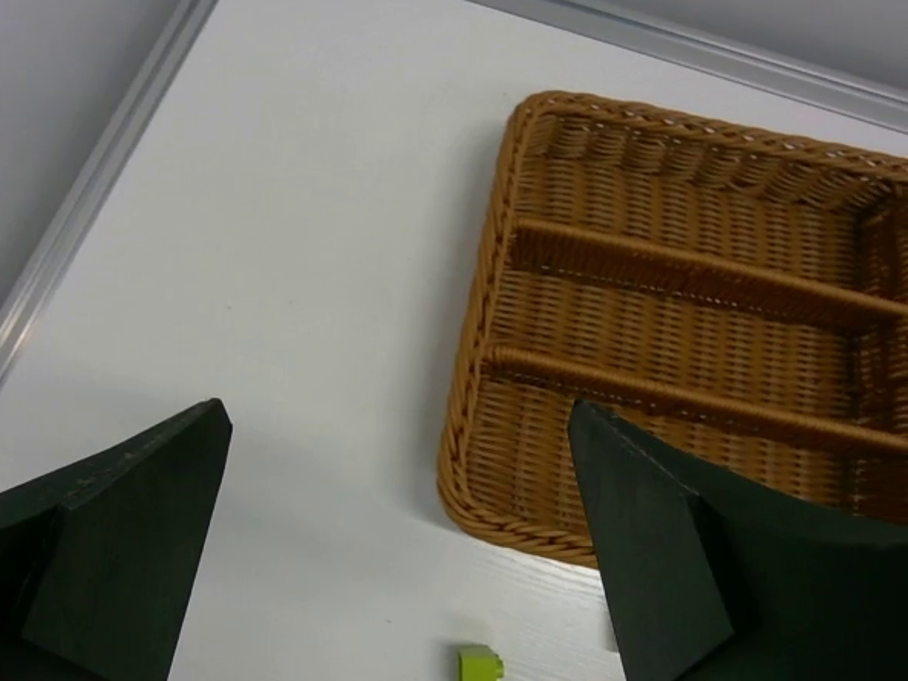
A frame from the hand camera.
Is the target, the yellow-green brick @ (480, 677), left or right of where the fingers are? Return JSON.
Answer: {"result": "right"}
